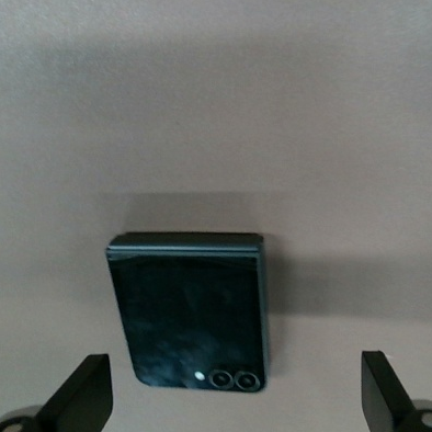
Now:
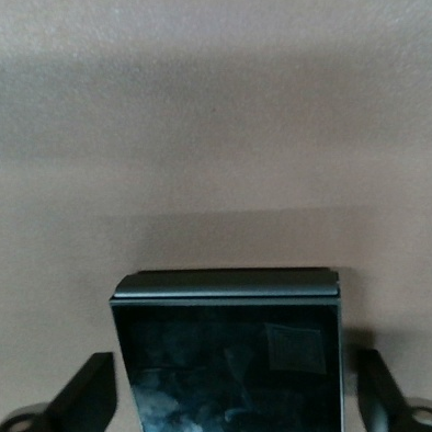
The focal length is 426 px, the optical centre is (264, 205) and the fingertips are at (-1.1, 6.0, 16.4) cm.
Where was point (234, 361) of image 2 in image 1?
[190, 295]
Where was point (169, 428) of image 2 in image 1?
[145, 342]
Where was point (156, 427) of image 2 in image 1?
[136, 341]
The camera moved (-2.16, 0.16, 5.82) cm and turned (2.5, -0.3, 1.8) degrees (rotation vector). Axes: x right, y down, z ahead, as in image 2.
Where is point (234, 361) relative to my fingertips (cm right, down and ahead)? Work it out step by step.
Match in image 1: (190, 295)
Lens distortion: small
Corrected for the turn = (190, 295) rotated by (-2.5, 0.3, -1.8) degrees = (195, 317)
Shift in y = 317 - 361 = -44 px
Pixels from centre = 317 - 205 = 112 px
Depth = (focal length * move down - pixels from centre * move ahead) / shift = (426 * 0.16 - 112 * 5.82) / (-44) = (68.16 - 651.84) / (-44) = -583.68 / (-44) = 13.3 cm
Right of the camera = (x - centre x) * depth / focal length = (234 - 264) * 13.3 / 426 = -0.9 cm
Down from the camera = (y - centre y) * depth / focal length = (361 - 205) * 13.3 / 426 = 4.9 cm
Offset = (right, down, depth) - fingertips = (-0.9, 4.9, 13.3) - (-1.1, 6.0, 16.4) = (0.2, -1.1, -3.1) cm
If I closed now, would that point be between the fingertips? maybe
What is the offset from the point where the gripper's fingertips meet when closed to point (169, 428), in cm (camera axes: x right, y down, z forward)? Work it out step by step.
Match in image 1: (145, 342)
Lens distortion: small
Corrected for the turn = (145, 342) rotated by (-2.5, 0.3, -1.8) degrees = (150, 366)
Shift in y = 366 - 428 = -62 px
Pixels from centre = 366 - 205 = 161 px
Depth = (focal length * move down - pixels from centre * move ahead) / shift = (426 * 0.16 - 161 * 5.82) / (-62) = (68.16 - 937.02) / (-62) = -868.86 / (-62) = 14.0 cm
Right of the camera = (x - centre x) * depth / focal length = (169 - 264) * 14.0 / 426 = -3.1 cm
Down from the camera = (y - centre y) * depth / focal length = (428 - 205) * 14.0 / 426 = 7.3 cm
Offset = (right, down, depth) - fingertips = (-3.1, 7.3, 14.0) - (-1.1, 6.0, 16.4) = (-2.0, 1.3, -2.4) cm
If I closed now, would that point be between the fingertips? maybe
